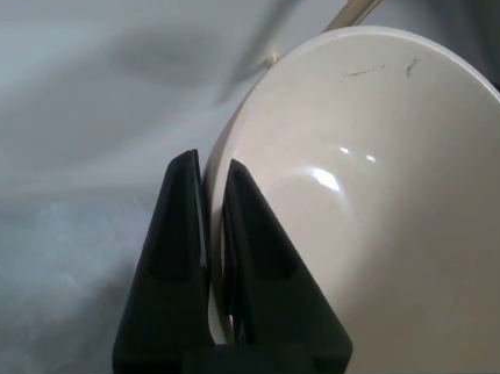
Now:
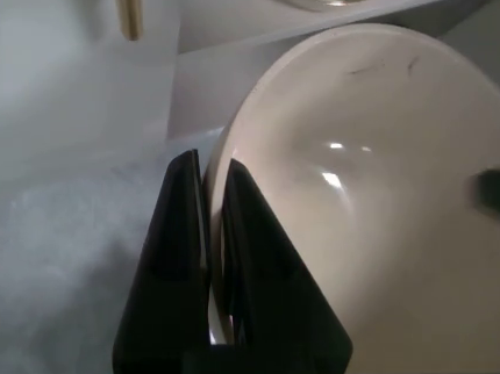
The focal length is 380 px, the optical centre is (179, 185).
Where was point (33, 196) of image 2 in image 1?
[62, 207]
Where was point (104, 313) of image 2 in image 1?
[106, 326]
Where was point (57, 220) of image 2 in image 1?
[80, 232]
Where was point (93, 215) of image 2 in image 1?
[113, 233]
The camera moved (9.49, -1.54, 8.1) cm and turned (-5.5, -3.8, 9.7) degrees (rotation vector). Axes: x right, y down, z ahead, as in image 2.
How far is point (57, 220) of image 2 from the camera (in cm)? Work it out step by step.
Match in image 1: (80, 232)
Lens distortion: small
Corrected for the turn = (80, 232) rotated by (5.5, 3.8, -9.7) degrees = (113, 209)
Disparity in x = 113 - 57 = 56 px
Pixels from centre = 113 - 179 = -66 px
Depth = (focal length * move right - pixels from centre * move ahead) / disparity = (380 * 9.49 - (-66) * 8.1) / 56 = (3606.2 - (-534.6)) / 56 = 4140.8 / 56 = 73.9 cm
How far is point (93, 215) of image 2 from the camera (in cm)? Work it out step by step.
Match in image 1: (113, 233)
Lens distortion: small
Corrected for the turn = (113, 233) rotated by (5.5, 3.8, -9.7) degrees = (145, 204)
Disparity in x = 145 - 93 = 52 px
Pixels from centre = 145 - 179 = -34 px
Depth = (focal length * move right - pixels from centre * move ahead) / disparity = (380 * 9.49 - (-34) * 8.1) / 52 = (3606.2 - (-275.4)) / 52 = 3881.6 / 52 = 74.6 cm
